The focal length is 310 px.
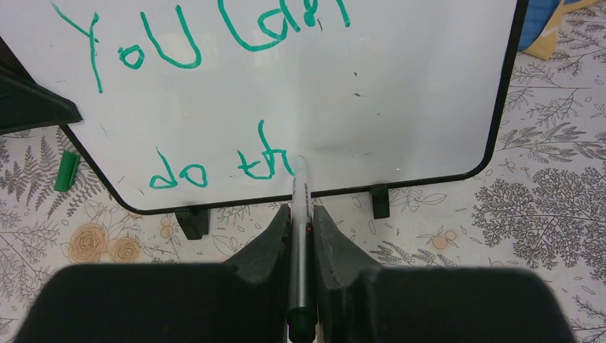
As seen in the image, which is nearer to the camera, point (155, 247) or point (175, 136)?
point (175, 136)

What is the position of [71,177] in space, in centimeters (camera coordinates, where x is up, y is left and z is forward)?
(-0.2, 23.6, 30.8)

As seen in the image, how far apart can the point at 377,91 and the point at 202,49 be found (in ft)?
0.366

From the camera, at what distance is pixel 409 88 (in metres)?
0.198

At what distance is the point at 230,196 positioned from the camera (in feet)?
0.834

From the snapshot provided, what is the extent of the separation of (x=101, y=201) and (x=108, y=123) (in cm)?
12.0

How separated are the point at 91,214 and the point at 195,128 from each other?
17.0 centimetres

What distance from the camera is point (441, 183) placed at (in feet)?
0.871

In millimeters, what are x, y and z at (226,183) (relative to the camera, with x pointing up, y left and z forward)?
(-6, 64, 246)

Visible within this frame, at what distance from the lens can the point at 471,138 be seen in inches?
8.67

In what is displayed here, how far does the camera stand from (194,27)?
17.6 centimetres

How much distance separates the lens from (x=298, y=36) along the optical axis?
17.9cm

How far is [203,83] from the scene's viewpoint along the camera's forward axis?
0.197 meters

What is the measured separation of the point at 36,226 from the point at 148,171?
164 mm

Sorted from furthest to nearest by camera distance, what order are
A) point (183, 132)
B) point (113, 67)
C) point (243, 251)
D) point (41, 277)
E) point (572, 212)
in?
point (41, 277) → point (572, 212) → point (183, 132) → point (113, 67) → point (243, 251)

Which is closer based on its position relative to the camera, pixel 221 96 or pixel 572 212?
pixel 221 96

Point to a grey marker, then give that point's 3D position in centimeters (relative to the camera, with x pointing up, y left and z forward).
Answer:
(299, 193), at (-0.9, 0.4, 16.2)

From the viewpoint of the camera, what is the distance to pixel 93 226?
0.295 m
